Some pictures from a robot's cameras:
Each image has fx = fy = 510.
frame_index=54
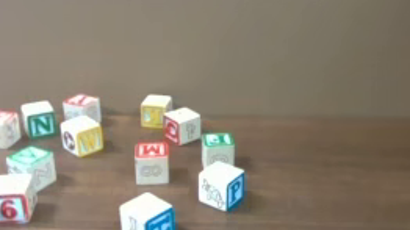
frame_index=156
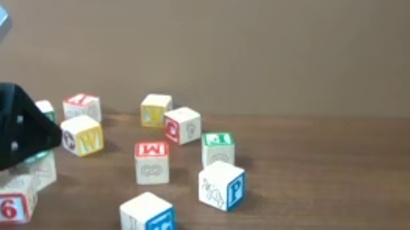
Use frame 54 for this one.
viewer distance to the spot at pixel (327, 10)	58.8cm
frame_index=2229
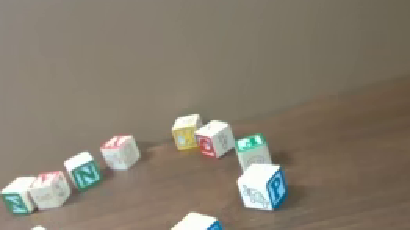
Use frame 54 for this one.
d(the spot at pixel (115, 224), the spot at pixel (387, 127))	35.4cm
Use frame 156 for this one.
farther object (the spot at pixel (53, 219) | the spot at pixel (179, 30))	the spot at pixel (179, 30)
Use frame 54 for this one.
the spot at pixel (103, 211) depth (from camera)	45.2cm
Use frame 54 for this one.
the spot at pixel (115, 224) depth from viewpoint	43.5cm
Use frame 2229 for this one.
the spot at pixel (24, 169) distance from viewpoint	67.6cm
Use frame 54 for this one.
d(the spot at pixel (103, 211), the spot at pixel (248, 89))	25.5cm
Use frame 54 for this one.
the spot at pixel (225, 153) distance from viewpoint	50.5cm
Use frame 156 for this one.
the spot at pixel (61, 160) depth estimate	53.5cm
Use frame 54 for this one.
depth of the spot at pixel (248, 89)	63.1cm
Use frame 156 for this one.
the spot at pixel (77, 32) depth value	61.1cm
